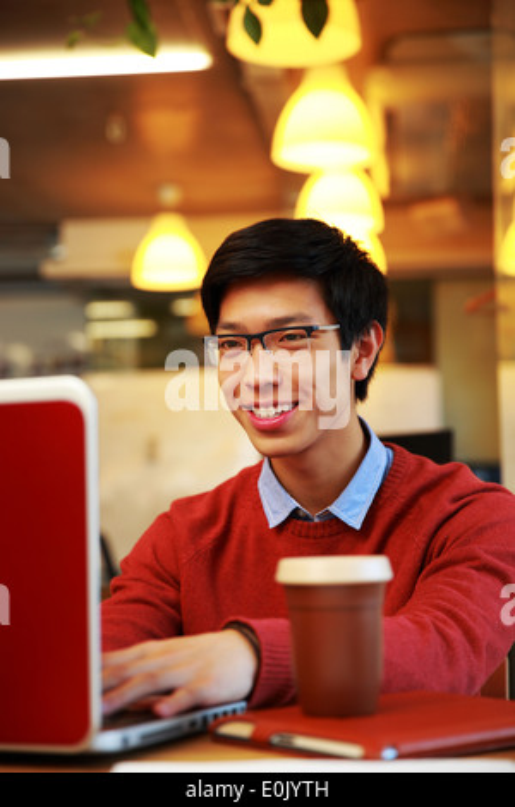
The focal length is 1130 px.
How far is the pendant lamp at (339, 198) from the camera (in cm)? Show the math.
Opposite edges: (294, 212), (383, 212)
Actual size: about 34.5 cm
Size in the image = 383 - 294 = 89 px
Depth = focal length * actual size / size in the image = 1130 * 34.5 / 89 = 438.0 cm
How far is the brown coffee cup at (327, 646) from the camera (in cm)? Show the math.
Opposite edges: (333, 556), (333, 717)
Actual size: about 12.7 cm
Size in the image = 717 - 556 = 161 px
Depth = focal length * actual size / size in the image = 1130 * 12.7 / 161 = 89.1 cm
